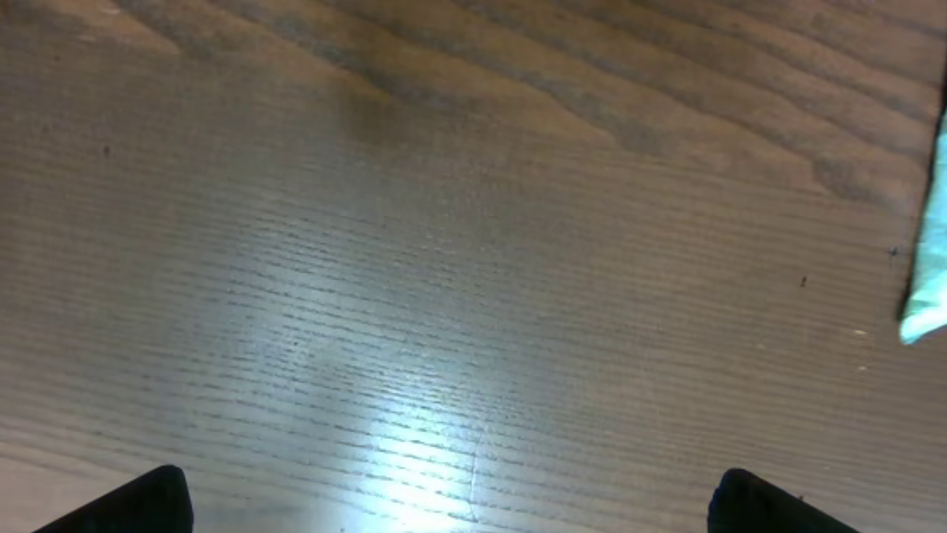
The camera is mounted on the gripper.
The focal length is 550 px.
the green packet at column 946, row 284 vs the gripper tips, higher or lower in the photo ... Higher.
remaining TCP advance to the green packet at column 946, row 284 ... 14.8 cm.
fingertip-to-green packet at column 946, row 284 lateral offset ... 22.1 cm right.
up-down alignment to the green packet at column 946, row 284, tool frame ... 2.5 cm down.
